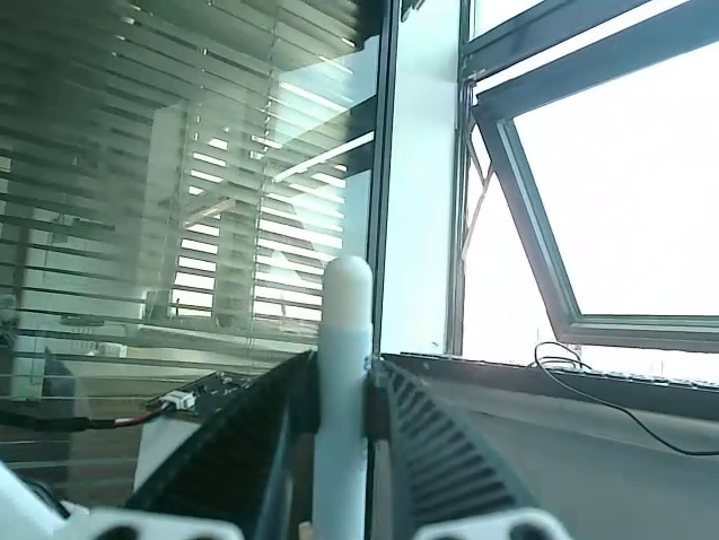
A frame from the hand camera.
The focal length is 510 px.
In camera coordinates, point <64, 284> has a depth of 0.551m.
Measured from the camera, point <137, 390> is 0.583m away.
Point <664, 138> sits 0.754m from the camera.
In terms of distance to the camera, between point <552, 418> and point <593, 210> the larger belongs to point <593, 210>.
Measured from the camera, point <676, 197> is 0.754m away.
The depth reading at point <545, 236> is 0.933m.
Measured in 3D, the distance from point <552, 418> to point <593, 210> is 0.519m.
